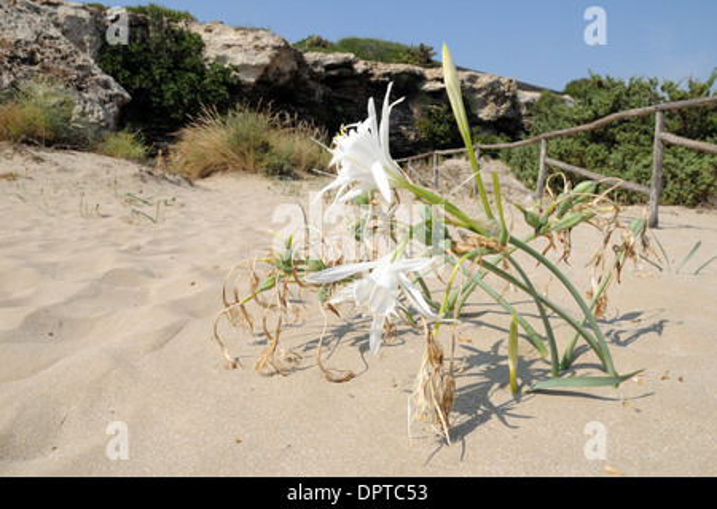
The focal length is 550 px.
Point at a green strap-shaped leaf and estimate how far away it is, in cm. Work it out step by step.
Position in the image: (579, 382)
Edges: (526, 390), (642, 370)
Apparent size = √((642 - 526)² + (390 - 370)²) = 118 px
Real size ≈ 13.0 cm
Depth = focal length × real size / apparent size = 550 × 13.0 / 118 = 60.6 cm
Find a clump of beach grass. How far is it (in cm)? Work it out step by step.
Position in the image: (247, 144)
Edges: (176, 144), (324, 150)
Apparent size = √((324 - 176)² + (150 - 144)²) = 148 px
Real size ≈ 110.0 cm
Depth = focal length × real size / apparent size = 550 × 110.0 / 148 = 408.8 cm
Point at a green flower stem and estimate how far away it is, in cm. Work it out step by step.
Position in the image: (544, 300)
Edges: (446, 259), (606, 364)
Apparent size = √((606 - 446)² + (364 - 259)²) = 191 px
Real size ≈ 22.0 cm
Depth = focal length × real size / apparent size = 550 × 22.0 / 191 = 63.4 cm
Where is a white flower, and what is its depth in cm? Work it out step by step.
Position in the image: (378, 289)
Edges: (306, 280), (423, 295)
Apparent size = √((423 - 306)² + (295 - 280)²) = 118 px
Real size ≈ 10.7 cm
Depth = focal length × real size / apparent size = 550 × 10.7 / 118 = 49.9 cm
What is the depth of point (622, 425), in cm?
62.6
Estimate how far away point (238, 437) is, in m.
0.637
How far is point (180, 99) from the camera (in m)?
5.207
